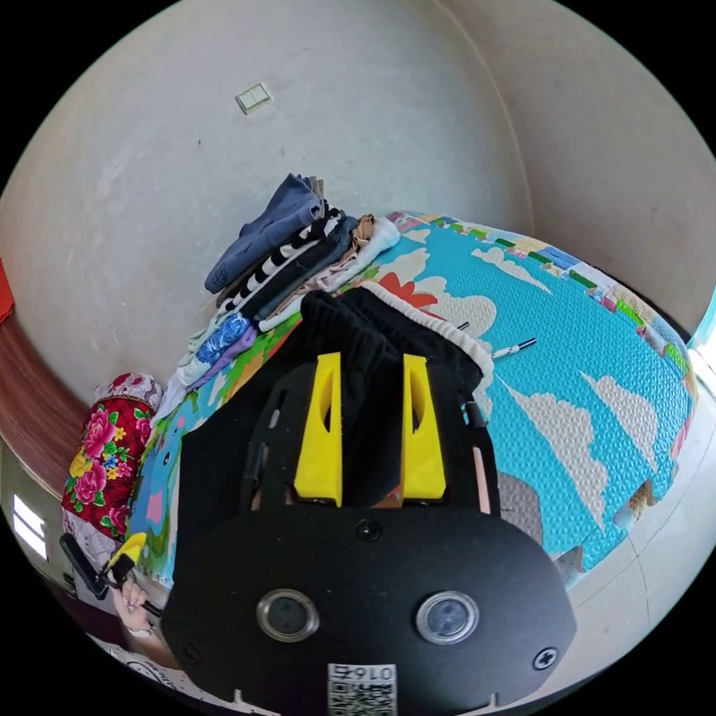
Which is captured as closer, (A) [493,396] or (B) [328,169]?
(A) [493,396]

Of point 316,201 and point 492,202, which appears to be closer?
point 316,201

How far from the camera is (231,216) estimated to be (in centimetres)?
88.8

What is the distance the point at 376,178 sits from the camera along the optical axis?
0.925 meters

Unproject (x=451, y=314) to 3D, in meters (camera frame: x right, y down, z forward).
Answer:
(0.170, -0.079, 0.382)

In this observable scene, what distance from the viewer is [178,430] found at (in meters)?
0.785

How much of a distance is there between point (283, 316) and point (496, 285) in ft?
2.265

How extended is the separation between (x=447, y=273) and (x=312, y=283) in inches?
17.59

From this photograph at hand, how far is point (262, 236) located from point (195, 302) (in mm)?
810

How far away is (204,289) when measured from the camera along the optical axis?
3.522ft

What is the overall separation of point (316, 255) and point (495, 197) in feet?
4.321

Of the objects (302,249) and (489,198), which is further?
(489,198)

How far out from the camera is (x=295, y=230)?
59.0 centimetres

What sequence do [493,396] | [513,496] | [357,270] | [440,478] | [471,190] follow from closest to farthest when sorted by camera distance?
[440,478]
[513,496]
[493,396]
[357,270]
[471,190]

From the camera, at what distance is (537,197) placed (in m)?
1.027

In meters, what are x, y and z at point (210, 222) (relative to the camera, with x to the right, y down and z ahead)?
(-0.750, -0.674, 0.874)

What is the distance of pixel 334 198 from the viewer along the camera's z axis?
0.956 m

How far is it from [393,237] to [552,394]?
0.664 m

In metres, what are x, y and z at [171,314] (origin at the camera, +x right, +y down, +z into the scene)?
(-1.140, -0.261, 1.089)

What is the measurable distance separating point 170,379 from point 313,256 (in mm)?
1443

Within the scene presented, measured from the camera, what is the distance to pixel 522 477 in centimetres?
18.4

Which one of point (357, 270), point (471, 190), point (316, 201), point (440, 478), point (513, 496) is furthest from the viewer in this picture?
point (471, 190)

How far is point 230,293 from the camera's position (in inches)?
29.83
